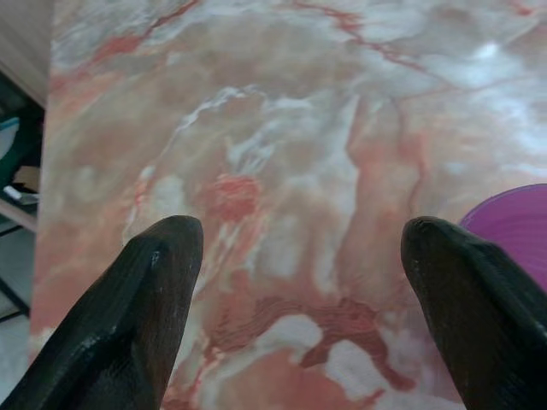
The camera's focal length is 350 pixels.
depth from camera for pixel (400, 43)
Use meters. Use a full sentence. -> From the viewpoint of this photo, pixel (400, 43) is 0.286 meters away.
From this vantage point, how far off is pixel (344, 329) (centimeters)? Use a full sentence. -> Along the camera's viewing axis, pixel (344, 329) is 18.1 centimeters out.
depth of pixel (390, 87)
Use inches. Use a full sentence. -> The range from the camera to pixel (390, 87) is 10.4 inches.
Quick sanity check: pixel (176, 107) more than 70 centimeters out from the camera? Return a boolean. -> false
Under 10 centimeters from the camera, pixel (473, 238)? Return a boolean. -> true
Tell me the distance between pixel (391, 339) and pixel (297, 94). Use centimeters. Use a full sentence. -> distance from pixel (391, 339) to pixel (297, 94) is roughly 19.8 centimeters
